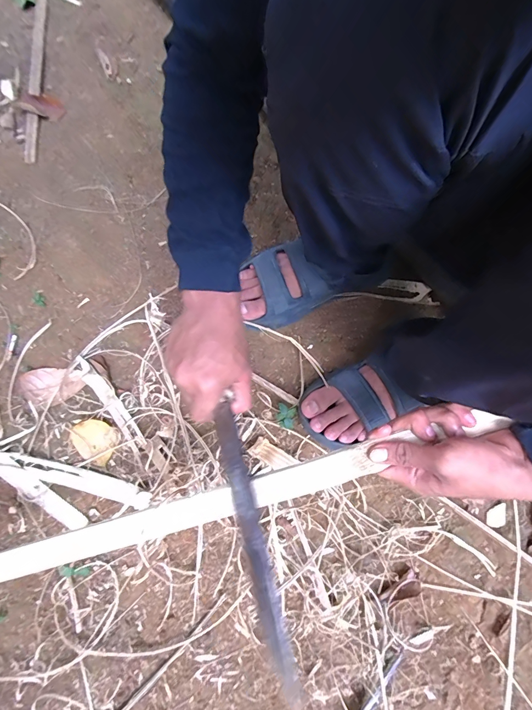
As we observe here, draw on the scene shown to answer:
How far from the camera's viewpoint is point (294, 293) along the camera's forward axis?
51.9 cm

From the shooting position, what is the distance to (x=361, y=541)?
1.583 ft

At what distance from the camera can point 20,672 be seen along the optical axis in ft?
1.44

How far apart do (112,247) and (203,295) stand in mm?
344

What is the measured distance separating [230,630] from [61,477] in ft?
1.01

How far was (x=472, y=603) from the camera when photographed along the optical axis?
48.4 cm

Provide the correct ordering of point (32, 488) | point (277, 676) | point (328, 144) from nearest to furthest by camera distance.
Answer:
point (328, 144) < point (277, 676) < point (32, 488)

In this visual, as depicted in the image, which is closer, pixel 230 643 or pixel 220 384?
pixel 220 384

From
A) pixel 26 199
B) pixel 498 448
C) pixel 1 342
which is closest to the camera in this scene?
pixel 498 448

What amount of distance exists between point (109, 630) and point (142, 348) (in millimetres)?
380

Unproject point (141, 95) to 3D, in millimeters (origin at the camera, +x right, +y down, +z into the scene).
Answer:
(-232, -485, 665)

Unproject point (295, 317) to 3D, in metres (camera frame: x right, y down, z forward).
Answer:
(0.045, -0.056, 0.542)

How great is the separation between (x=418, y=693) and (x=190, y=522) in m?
0.40

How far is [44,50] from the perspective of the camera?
0.69m

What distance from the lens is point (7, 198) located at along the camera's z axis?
2.016 feet

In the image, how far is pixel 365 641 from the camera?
1.496 ft

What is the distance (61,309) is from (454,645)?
0.74 meters

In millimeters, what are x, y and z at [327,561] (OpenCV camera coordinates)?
(84, 280, 483)

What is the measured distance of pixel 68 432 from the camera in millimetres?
515

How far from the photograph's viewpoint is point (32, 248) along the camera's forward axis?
588 mm

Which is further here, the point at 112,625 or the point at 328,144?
the point at 112,625

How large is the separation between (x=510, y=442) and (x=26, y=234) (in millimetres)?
733
